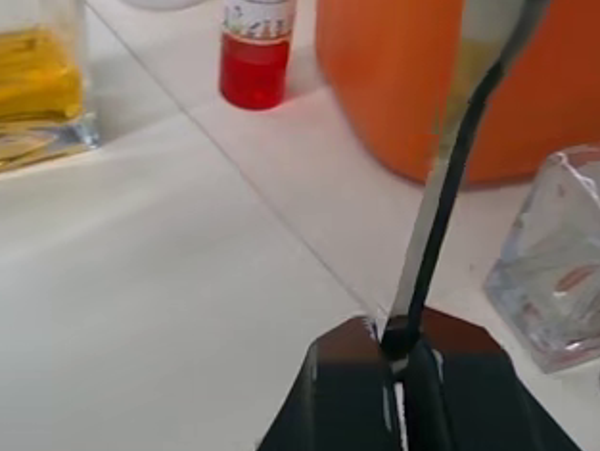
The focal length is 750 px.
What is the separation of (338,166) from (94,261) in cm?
14.2

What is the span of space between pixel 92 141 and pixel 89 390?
0.484 ft

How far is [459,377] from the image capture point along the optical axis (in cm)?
7.1

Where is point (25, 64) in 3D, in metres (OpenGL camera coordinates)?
(-0.124, 0.072, -0.346)

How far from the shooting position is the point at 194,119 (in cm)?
42.3

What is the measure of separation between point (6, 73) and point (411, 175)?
204mm

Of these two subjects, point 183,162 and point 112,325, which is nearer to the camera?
point 112,325

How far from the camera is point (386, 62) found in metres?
0.368

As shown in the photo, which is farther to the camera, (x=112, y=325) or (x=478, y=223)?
(x=478, y=223)

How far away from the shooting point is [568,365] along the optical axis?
1.094ft

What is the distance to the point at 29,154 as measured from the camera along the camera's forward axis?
0.375 metres

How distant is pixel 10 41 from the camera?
33.6cm

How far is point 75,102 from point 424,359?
1.082ft

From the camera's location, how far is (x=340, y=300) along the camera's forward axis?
0.346 meters

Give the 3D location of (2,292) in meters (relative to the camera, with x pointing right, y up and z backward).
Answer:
(-0.128, -0.029, -0.322)

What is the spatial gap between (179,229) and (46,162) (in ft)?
0.261

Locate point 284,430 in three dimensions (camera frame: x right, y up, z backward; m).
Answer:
(-0.001, -0.020, -0.071)

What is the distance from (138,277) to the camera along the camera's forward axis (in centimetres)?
33.9

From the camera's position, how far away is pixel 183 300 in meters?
0.334

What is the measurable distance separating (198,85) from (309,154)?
8.2 centimetres
